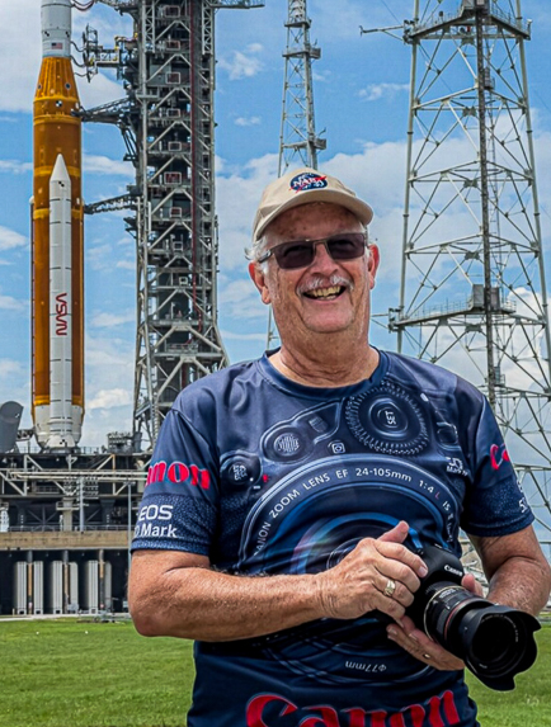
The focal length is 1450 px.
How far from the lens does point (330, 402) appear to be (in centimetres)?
401

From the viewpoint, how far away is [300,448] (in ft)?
12.7

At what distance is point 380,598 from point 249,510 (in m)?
0.55

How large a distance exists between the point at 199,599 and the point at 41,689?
16.1 meters

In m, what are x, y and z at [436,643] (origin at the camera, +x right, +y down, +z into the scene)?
(0.38, 0.67, 3.47)

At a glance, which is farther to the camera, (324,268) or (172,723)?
(172,723)

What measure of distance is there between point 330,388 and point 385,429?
0.63ft

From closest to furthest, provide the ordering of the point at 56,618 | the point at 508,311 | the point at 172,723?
1. the point at 172,723
2. the point at 508,311
3. the point at 56,618

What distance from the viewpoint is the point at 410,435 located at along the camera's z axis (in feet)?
13.1

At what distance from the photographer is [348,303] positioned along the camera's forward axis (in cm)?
414

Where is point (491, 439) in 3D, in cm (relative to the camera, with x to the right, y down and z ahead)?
(62, 22, 420)

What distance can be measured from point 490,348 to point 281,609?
142ft

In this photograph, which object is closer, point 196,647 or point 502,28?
point 196,647

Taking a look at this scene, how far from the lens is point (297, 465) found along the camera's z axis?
3.84 metres

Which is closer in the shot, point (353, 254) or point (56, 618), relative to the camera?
point (353, 254)

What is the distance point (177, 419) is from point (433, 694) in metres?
1.00

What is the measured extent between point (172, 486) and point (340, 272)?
81 cm

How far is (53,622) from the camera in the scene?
190 ft

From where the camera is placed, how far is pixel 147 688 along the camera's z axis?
1862cm

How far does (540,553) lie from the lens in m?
4.21

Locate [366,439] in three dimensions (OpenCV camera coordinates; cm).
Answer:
(24, 21, 392)

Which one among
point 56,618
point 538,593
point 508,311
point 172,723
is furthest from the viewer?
point 56,618

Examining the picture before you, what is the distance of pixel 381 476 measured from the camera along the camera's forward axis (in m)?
3.86
